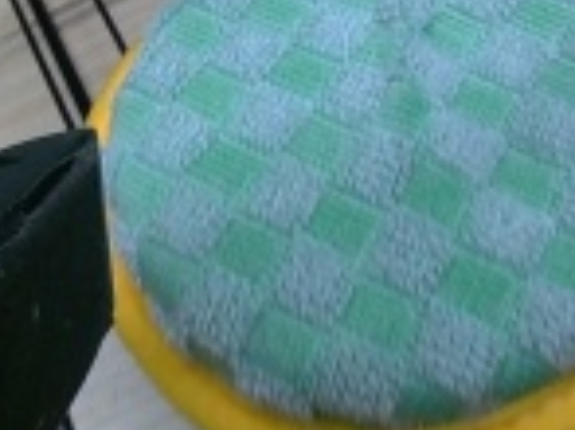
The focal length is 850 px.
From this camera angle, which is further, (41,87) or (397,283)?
(41,87)

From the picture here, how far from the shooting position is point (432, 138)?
0.453 feet

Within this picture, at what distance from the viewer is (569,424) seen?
0.415 feet

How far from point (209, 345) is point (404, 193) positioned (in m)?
0.039

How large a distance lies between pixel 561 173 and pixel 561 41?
0.025 meters

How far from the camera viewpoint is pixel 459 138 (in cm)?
13.7

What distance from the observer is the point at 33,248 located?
0.265 ft

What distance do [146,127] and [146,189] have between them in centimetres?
1.2

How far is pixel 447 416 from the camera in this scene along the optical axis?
128 mm

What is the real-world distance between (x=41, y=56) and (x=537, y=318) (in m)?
0.176

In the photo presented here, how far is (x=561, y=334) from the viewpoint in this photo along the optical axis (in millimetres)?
124

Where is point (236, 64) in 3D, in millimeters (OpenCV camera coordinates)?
(-9, -27, 153)

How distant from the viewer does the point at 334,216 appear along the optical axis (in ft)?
0.449

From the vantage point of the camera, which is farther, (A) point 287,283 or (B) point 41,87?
(B) point 41,87

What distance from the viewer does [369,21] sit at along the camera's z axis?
0.151 metres

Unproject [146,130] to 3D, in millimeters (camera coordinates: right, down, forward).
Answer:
(-24, -15, 153)

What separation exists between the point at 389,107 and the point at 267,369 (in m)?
0.047

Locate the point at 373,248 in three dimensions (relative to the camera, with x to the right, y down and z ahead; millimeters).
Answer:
(14, 5, 134)

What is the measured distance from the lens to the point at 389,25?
0.490 feet
